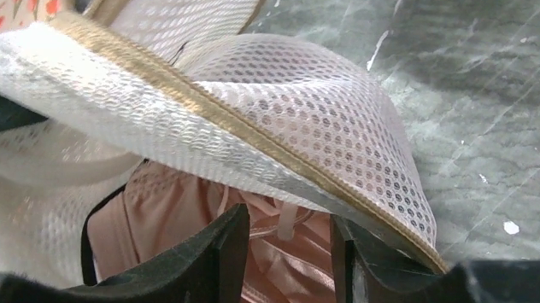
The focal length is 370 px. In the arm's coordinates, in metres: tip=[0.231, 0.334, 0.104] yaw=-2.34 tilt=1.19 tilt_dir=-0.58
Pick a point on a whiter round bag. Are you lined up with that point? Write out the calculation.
Whiter round bag: pixel (15, 176)
Where the gripper would land if lowered vertically: (315, 224)
Offset right in the image: about -0.057 m
Offset up in the image: about 0.006 m
Image right, in the arm's axes = (cos(yaw), sin(yaw)) = (cos(-2.34), sin(-2.34)) = (-0.696, -0.718)
Image up, in the arm's axes = (-sin(yaw), cos(yaw)) = (0.718, -0.696)
Move = offset right * image right + offset up * image up = -0.057 * (-0.696, -0.718) + 0.006 * (0.718, -0.696) = (0.044, 0.037) m
Target = tip + move = (0.231, 0.334) + (0.044, 0.037) = (0.275, 0.371) m
Length of the move = sqrt(0.044^2 + 0.037^2) = 0.057 m
Lined up (within 0.02 m)? 0.057 >= 0.02, so no
